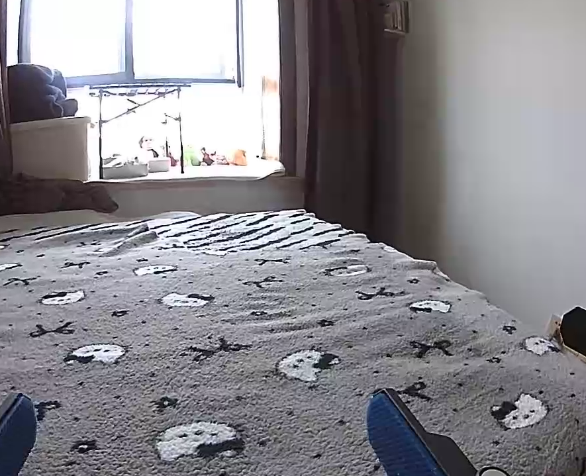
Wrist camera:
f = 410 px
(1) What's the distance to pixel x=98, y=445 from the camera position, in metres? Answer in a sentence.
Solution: Measured from the camera, pixel x=98, y=445 is 0.360 metres away.
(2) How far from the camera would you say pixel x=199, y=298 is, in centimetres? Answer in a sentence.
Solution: From the viewpoint of this photo, pixel x=199, y=298 is 76.6 centimetres away.
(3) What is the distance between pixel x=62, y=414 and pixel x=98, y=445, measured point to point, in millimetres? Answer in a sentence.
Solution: Going straight from pixel x=62, y=414 to pixel x=98, y=445 covers 80 millimetres.
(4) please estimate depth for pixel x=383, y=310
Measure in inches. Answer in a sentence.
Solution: The depth of pixel x=383, y=310 is 29.7 inches.
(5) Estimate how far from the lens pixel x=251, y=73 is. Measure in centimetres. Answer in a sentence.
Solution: In camera coordinates, pixel x=251, y=73 has a depth of 245.2 centimetres.
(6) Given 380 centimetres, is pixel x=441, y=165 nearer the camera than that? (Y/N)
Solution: Y.
